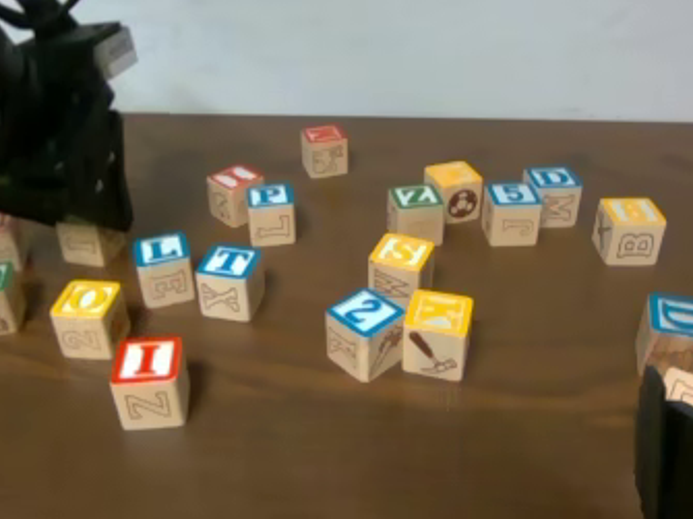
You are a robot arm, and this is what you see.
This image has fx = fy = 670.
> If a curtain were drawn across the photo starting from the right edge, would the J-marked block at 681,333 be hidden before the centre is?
Yes
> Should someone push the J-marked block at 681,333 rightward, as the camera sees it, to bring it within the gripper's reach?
No
